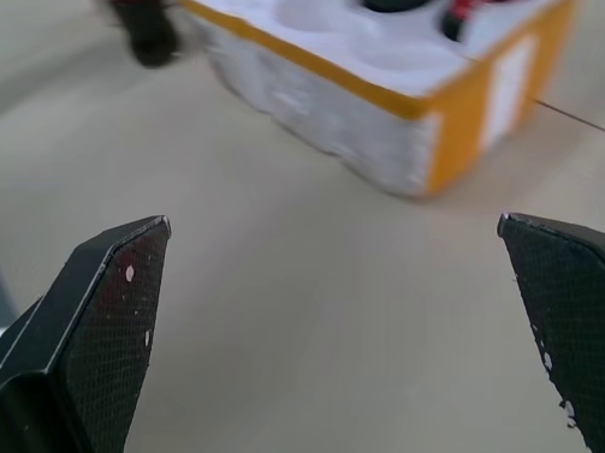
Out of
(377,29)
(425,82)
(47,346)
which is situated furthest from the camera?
(377,29)

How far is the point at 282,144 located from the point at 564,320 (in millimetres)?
319

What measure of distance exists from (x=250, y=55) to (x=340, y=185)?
0.116 m

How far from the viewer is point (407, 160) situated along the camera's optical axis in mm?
274

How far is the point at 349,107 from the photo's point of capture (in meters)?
0.284

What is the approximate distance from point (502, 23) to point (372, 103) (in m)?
0.087

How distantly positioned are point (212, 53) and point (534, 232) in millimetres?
349

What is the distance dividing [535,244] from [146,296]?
73mm

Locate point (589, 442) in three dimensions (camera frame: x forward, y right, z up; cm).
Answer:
(7.7, 4.4, -3.3)

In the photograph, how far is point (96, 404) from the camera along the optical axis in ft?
0.209

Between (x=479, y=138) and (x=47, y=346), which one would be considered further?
(x=479, y=138)

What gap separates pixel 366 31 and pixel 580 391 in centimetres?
28.7

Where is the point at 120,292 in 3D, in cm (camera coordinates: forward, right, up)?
(7.3, -2.8, -1.0)

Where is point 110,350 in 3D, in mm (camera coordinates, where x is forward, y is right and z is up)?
(68, -28, -18)

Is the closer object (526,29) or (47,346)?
(47,346)

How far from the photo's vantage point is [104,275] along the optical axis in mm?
68

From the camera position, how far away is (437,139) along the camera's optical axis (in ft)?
0.883

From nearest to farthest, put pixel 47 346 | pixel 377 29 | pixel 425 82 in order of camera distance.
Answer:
pixel 47 346
pixel 425 82
pixel 377 29

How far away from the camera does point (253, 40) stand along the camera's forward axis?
1.035 feet

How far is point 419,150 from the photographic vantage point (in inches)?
10.43

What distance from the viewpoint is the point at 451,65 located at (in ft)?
0.846

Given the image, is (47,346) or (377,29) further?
(377,29)

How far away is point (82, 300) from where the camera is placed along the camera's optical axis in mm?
63
